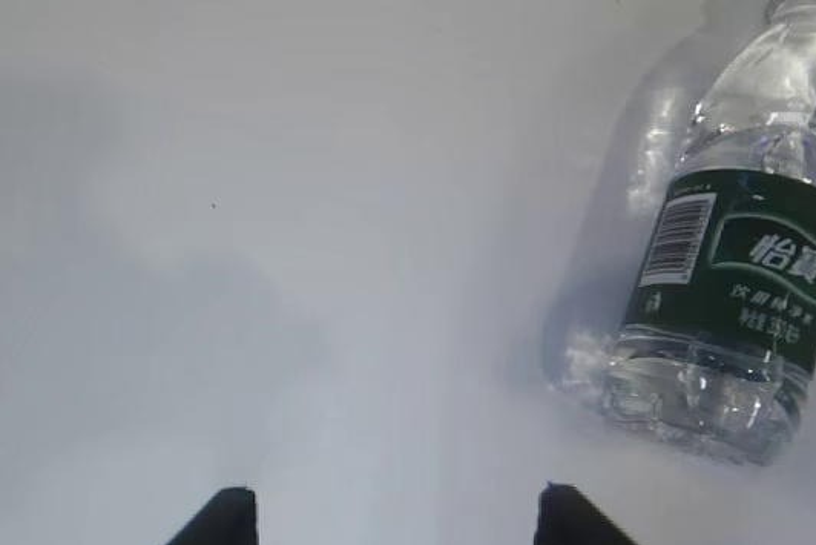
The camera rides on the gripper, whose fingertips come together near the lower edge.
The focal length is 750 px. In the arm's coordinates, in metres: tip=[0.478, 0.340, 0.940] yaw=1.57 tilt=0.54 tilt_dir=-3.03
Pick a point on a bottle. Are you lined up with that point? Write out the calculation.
Bottle: pixel (712, 361)
Spot straight below the gripper: (418, 503)
Error right in the picture ≈ 0.090 m
Error up in the picture ≈ 0.045 m
Picture right, in the arm's axes = (cos(yaw), sin(yaw)) = (cos(1.57), sin(1.57)) = (0.001, 1.000)
Picture up, in the arm's axes = (-sin(yaw), cos(yaw)) = (-1.000, 0.001)
Move = error right × picture right + error up × picture up = 0.090 × (0.001, 1.000) + 0.045 × (-1.000, 0.001) = (-0.045, 0.090) m
New position = tip + move = (0.478, 0.340) + (-0.045, 0.090) = (0.433, 0.430) m
Distance to move = √((-0.045)² + 0.090²) = 0.101 m
Lined up (within 0.02 m)? 0.101 ≥ 0.02, so no
